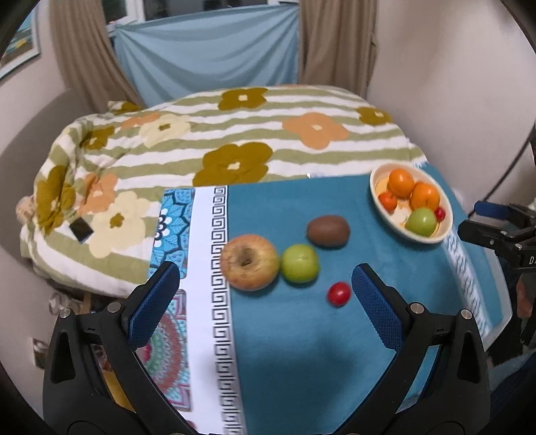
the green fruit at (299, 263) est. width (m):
0.049
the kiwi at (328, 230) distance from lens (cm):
28.3
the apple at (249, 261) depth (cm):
23.1
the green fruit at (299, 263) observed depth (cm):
24.0
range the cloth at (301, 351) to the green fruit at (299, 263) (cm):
11.8
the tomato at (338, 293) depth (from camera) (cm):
23.2
